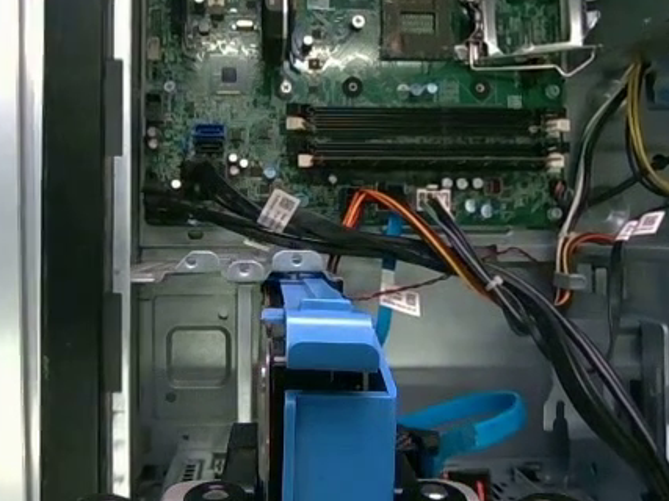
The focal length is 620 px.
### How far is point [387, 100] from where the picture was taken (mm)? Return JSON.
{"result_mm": 360}

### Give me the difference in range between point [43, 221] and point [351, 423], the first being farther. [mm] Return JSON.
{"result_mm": 71}

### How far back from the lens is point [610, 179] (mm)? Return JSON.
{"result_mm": 388}

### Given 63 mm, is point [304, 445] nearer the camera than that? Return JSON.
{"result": false}

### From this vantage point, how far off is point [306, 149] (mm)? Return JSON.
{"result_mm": 338}

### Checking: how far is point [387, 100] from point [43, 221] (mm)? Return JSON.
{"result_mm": 226}

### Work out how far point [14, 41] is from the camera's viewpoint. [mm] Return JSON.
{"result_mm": 348}

